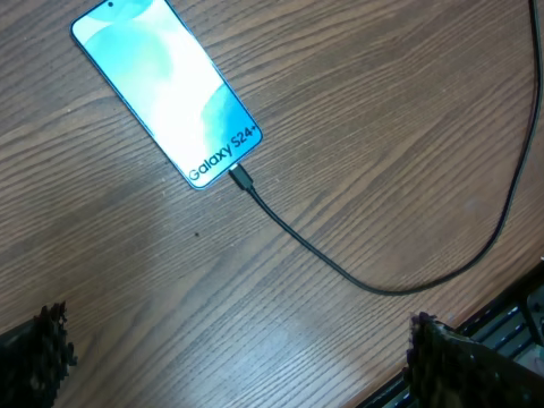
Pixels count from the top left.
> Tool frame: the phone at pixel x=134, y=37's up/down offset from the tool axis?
up: 6.3 centimeters
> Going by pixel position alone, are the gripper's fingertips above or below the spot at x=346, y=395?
above
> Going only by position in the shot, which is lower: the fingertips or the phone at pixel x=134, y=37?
the fingertips
